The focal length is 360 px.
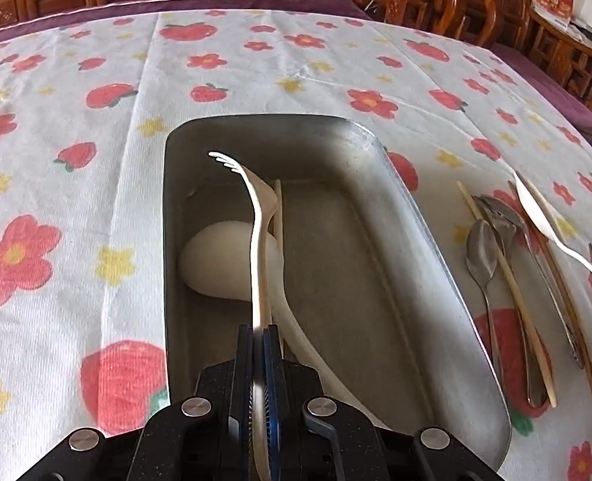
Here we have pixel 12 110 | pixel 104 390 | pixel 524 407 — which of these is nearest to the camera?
pixel 104 390

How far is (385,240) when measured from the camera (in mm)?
207

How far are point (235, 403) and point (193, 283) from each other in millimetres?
100

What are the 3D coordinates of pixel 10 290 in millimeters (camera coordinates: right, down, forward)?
(-166, 29, 162)

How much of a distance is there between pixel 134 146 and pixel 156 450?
0.244 m

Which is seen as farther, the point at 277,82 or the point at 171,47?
the point at 171,47

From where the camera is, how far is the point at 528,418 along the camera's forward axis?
164 millimetres

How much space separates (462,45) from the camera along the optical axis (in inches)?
23.91

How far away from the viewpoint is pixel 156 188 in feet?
0.748

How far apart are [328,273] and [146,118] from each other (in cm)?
20.3

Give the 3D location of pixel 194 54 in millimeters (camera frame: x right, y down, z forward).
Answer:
(-114, -218, 371)

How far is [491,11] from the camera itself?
650 millimetres

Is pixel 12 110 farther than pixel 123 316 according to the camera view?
Yes

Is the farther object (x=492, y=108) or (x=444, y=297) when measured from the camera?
(x=492, y=108)

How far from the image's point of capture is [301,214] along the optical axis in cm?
23.0

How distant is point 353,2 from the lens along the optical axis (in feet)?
3.535

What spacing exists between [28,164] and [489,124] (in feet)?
1.579

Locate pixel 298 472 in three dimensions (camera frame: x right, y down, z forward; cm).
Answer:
(0.2, 4.9, 6.6)

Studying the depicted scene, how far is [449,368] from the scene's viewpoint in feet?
0.497

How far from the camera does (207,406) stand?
77 millimetres

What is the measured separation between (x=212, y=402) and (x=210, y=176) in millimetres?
170

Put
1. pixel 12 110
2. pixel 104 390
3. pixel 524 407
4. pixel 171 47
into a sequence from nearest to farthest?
pixel 104 390, pixel 524 407, pixel 12 110, pixel 171 47
